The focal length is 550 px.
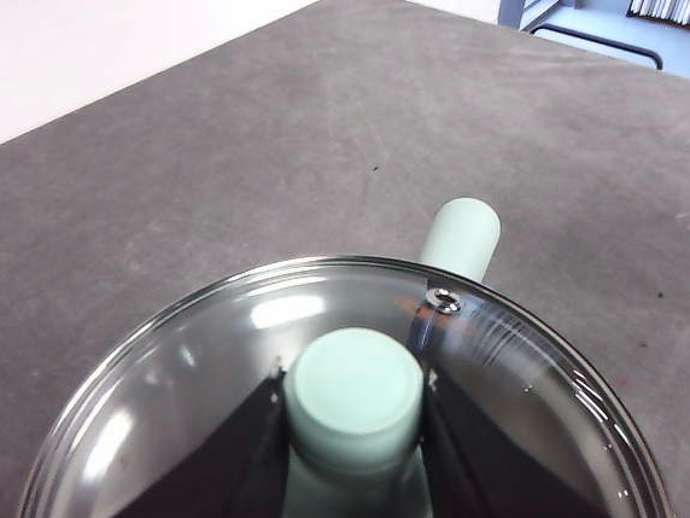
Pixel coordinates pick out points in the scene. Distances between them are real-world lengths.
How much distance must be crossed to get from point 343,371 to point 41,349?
0.301m

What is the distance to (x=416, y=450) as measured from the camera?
0.364 feet

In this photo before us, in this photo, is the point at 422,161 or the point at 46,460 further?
the point at 422,161

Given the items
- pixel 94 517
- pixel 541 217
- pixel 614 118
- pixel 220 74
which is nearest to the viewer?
pixel 94 517

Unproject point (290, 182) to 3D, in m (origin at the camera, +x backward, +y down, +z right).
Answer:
(-0.467, -0.065, -0.047)

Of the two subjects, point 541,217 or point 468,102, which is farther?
point 468,102

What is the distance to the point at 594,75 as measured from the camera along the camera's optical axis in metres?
0.615

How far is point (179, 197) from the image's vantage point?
449mm

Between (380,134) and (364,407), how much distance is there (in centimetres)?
44.7

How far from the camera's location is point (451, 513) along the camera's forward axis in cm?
8.6

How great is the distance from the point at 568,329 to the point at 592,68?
16.00 inches

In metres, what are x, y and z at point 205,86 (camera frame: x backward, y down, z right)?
(-0.581, -0.182, -0.147)

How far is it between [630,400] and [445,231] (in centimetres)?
17.7

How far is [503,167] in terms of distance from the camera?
48.8 centimetres

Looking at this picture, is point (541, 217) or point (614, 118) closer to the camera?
point (541, 217)

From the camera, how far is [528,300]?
376 millimetres

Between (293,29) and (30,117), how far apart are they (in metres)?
0.325

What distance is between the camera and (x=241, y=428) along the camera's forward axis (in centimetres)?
9.2

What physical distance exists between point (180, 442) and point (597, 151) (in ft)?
1.553

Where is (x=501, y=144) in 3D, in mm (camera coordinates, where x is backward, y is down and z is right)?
(-513, -108, 147)

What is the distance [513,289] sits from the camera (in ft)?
1.256

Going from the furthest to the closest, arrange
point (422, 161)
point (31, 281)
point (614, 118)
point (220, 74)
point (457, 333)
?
point (220, 74) → point (614, 118) → point (422, 161) → point (31, 281) → point (457, 333)

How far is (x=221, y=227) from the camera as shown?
42.5 centimetres
